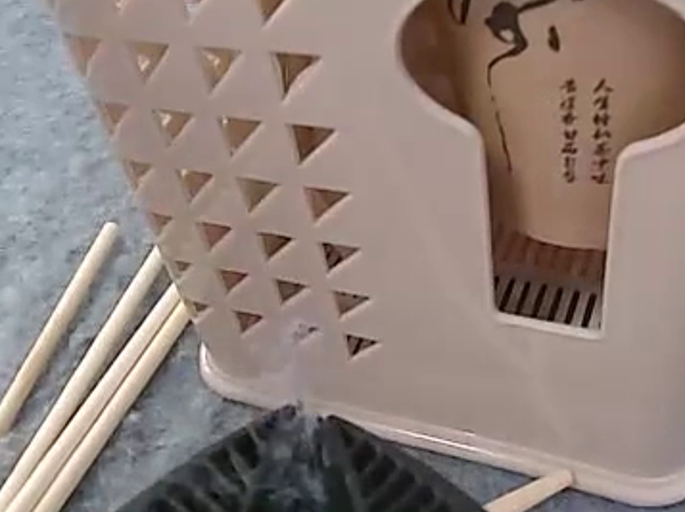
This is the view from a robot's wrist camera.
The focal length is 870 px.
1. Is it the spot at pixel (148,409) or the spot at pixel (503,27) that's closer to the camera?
the spot at pixel (503,27)
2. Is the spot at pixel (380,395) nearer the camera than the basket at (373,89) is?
no
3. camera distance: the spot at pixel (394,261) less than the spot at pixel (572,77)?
no
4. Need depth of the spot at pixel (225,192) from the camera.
about 18.8 cm
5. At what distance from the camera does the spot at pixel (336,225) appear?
about 18.3 cm
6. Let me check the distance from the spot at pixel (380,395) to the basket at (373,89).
about 9.6 cm
